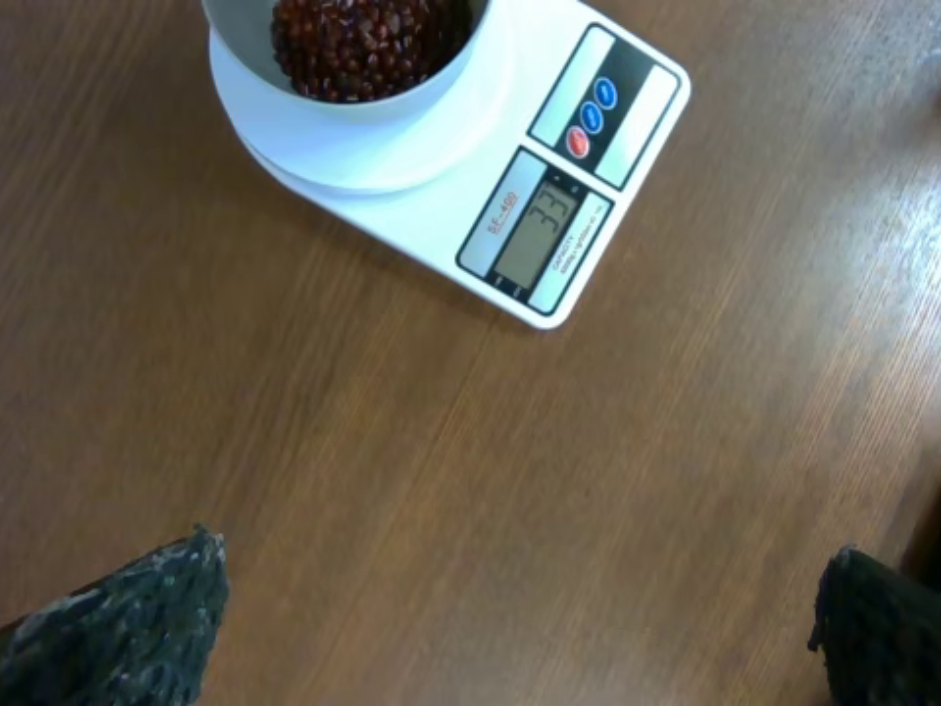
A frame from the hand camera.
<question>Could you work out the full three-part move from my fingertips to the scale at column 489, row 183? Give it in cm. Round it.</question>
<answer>left: 2, up: 1 and forward: 25</answer>
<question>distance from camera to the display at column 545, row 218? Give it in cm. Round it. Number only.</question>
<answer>32</answer>
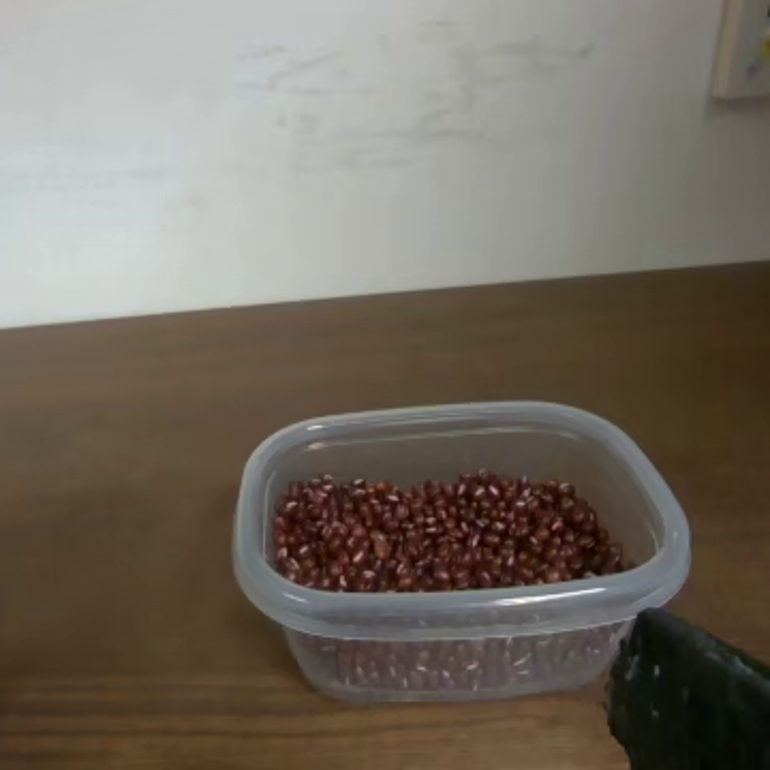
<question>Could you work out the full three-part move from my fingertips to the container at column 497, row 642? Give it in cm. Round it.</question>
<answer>right: 7, down: 11 and forward: 11</answer>
